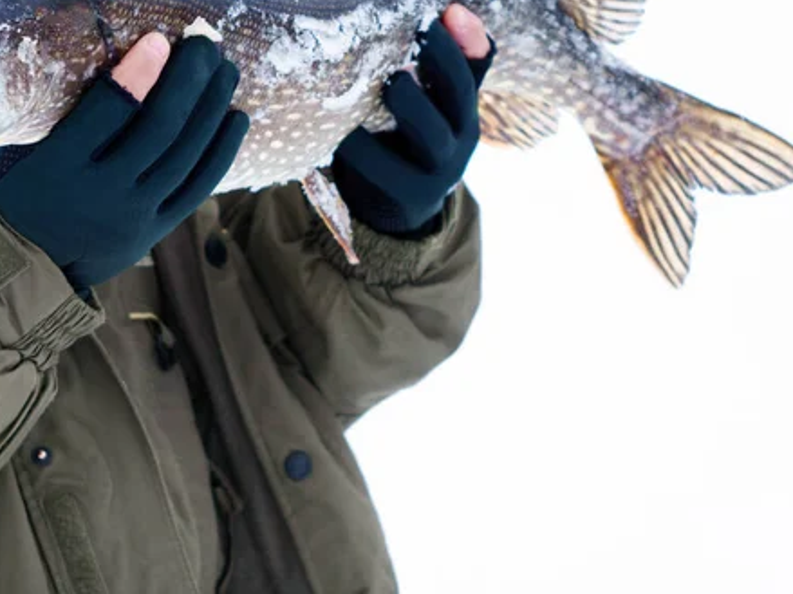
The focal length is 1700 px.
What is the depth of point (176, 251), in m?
1.236
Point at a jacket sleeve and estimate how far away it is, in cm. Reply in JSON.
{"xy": [362, 298], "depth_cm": 126.0}
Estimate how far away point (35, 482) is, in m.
1.063
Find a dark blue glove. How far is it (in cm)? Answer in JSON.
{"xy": [121, 167], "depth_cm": 97.1}
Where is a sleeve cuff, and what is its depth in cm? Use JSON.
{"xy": [17, 284], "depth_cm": 97.1}
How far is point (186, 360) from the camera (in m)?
1.236
